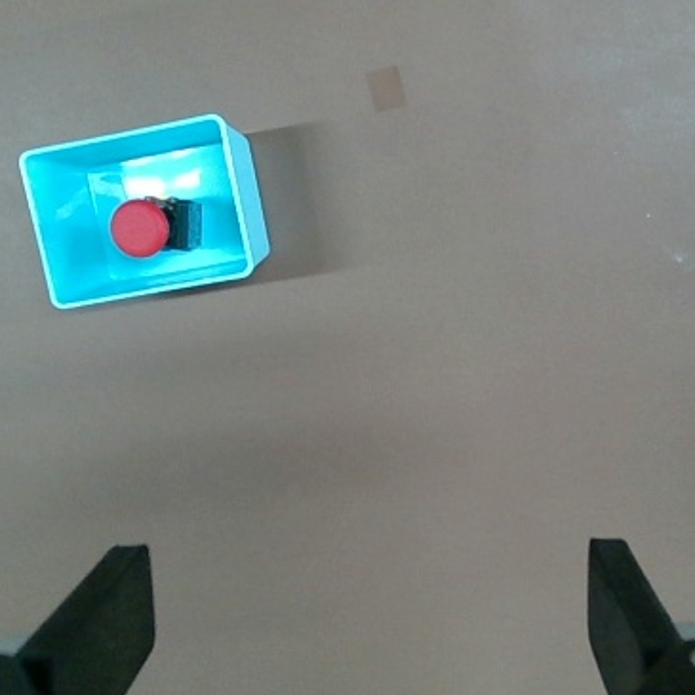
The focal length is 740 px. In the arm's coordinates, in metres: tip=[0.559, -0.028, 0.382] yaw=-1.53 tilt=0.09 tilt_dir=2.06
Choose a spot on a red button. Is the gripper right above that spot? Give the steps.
Red button: at (138, 223)
Spot straight below the gripper: (451, 296)
Offset right in the picture ≈ -0.201 m
Offset up in the picture ≈ 0.061 m
Picture right, in the arm's axes = (cos(yaw), sin(yaw)) = (cos(-1.53), sin(-1.53)) = (0.041, -0.999)
Picture up, in the arm's axes = (-sin(yaw), cos(yaw)) = (0.999, 0.041)
Move = offset right · picture right + offset up · picture up = -0.201 · (0.041, -0.999) + 0.061 · (0.999, 0.041) = (0.053, 0.203) m
Goal = tip + move = (0.559, -0.028) + (0.053, 0.203) = (0.612, 0.175) m
Distance to move = √(0.053² + 0.203²) = 0.210 m
Lined up (within 0.02 m)? 0.210 ≥ 0.02, so no
